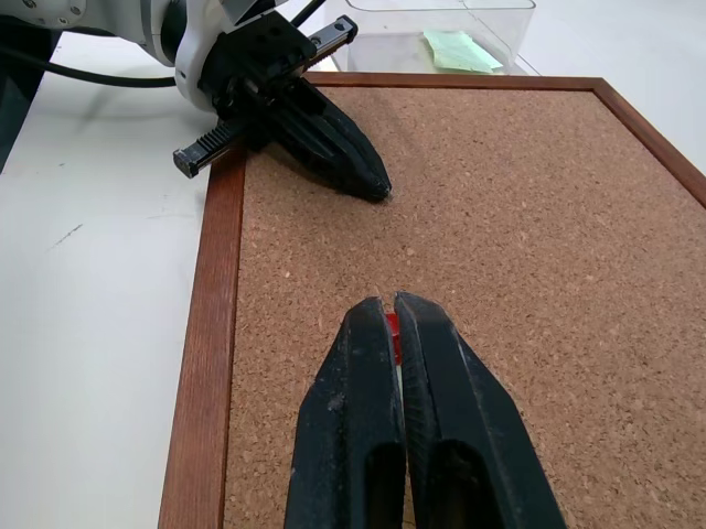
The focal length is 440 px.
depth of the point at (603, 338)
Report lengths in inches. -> 7.1 inches
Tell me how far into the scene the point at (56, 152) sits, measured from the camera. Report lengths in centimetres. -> 25.2 centimetres
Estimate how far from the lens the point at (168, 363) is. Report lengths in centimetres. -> 16.8 centimetres
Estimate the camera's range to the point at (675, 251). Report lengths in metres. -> 0.218 metres
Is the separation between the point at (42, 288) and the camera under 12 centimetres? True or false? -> false
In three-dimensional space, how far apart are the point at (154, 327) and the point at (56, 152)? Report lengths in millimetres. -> 149 millimetres
